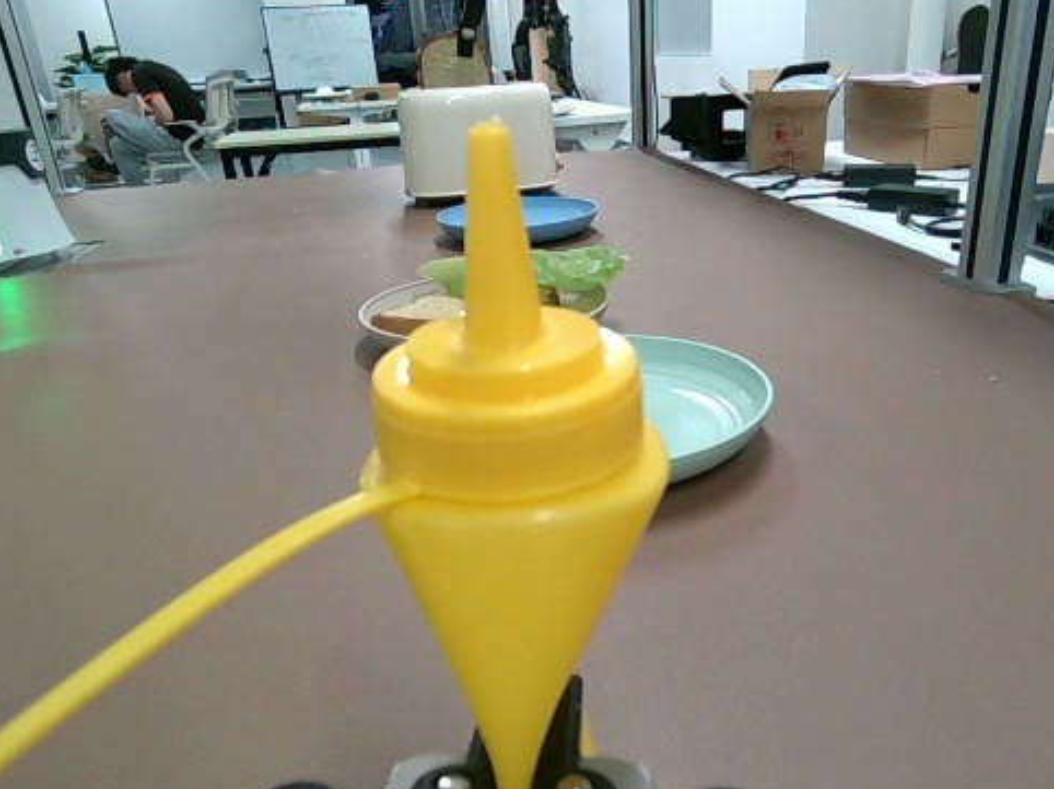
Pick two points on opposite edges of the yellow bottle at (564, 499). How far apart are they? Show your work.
Actual size ≈ 3.8 cm
Edge pixels: (398, 557), (668, 464)
Size in the image = √((668 − 398)² + (557 − 464)²) = 286 px
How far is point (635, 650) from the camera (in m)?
0.317
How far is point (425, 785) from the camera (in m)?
0.118
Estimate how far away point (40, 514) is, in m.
0.435
